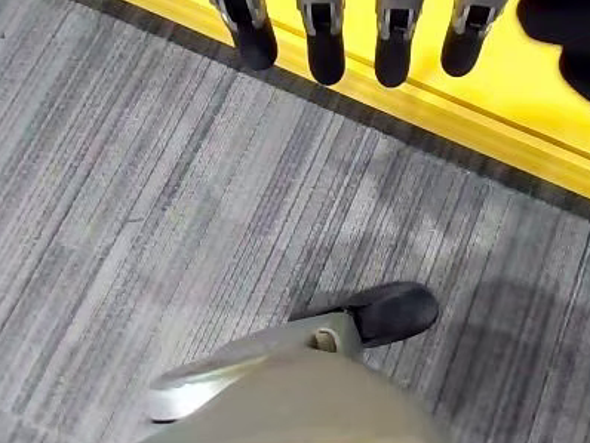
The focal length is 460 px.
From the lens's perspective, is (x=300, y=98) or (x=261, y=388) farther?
(x=300, y=98)

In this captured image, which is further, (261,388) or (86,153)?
(86,153)

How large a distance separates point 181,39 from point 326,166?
265mm

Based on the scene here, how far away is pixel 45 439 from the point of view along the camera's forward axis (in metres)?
0.602

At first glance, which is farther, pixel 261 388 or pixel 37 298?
pixel 37 298

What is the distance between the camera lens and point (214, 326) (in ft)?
1.938

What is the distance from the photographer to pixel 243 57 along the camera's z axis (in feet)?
0.515

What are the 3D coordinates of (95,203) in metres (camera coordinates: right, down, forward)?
(-0.249, -0.024, 0.635)

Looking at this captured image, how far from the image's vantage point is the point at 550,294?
0.537 metres

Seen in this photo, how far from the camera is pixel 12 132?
2.184 feet

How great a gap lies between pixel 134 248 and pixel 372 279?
11.85 inches

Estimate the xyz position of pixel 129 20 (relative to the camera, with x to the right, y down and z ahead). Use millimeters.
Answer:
(-221, -276, 663)

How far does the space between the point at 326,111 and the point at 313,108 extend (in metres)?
0.018

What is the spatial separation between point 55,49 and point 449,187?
560 mm

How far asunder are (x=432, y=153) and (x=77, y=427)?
539mm

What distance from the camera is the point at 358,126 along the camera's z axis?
0.596m

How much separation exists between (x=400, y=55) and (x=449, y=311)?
455 millimetres

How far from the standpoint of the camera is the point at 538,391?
1.723 feet

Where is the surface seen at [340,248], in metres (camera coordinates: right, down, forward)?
(0.058, 0.033, 0.581)

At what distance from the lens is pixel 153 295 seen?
0.608 m

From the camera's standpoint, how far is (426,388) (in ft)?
1.791
